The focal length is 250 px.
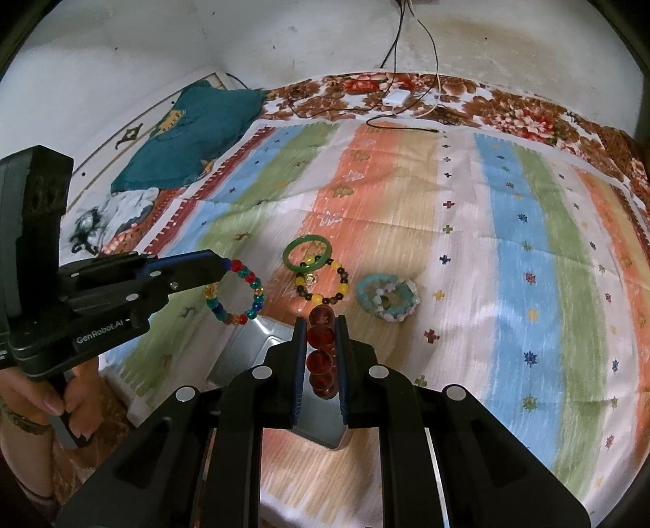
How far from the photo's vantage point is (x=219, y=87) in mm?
922

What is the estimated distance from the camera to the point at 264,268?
0.372 m

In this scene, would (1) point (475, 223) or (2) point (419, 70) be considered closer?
(1) point (475, 223)

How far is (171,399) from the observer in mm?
60

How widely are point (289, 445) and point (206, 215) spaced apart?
1.544ft

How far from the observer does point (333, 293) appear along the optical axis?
32.7cm

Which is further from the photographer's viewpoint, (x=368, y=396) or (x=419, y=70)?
(x=419, y=70)

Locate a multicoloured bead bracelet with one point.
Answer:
(235, 295)

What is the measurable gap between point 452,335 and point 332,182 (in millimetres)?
356

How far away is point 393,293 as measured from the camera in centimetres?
30.7

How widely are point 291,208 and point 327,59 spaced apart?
2.770 ft

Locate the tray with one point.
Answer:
[260,349]

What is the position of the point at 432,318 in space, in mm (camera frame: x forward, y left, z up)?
(276, -130, -63)

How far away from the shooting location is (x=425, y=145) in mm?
511

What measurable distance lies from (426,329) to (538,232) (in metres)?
0.277

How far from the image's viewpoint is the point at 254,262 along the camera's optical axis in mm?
384

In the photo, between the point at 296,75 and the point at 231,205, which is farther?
the point at 296,75

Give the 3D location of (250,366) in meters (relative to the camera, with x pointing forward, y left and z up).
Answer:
(0.266, 0.086, -0.118)

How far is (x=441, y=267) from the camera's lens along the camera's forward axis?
0.315 m
